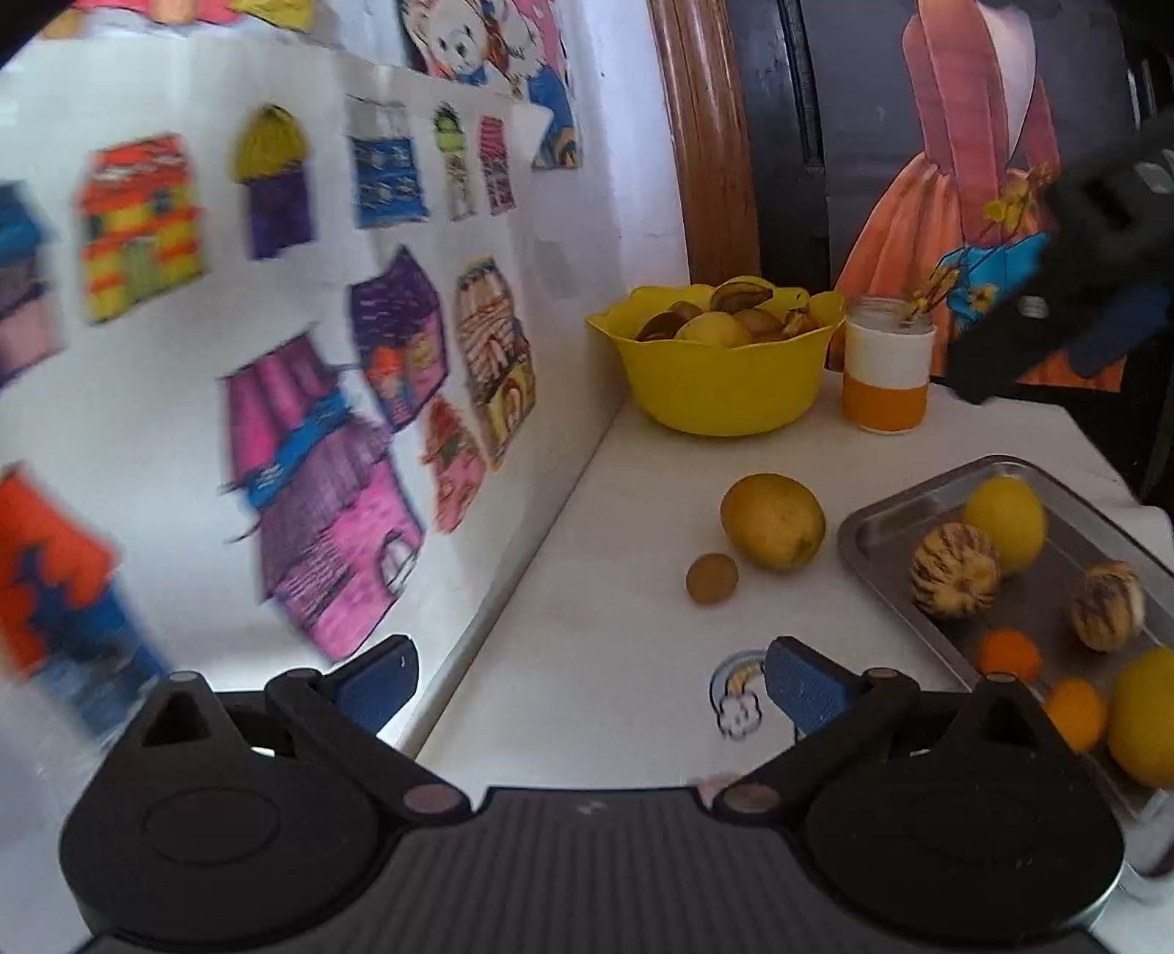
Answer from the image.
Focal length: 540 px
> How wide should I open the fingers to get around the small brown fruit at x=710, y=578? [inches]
1.1 in
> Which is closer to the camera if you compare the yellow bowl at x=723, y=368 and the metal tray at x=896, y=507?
the metal tray
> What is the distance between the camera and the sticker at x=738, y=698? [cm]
23.1 cm
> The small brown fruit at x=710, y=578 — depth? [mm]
276 mm
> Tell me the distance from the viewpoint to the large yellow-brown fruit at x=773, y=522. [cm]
27.2 cm
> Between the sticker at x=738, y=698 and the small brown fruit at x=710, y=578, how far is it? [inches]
2.7 in
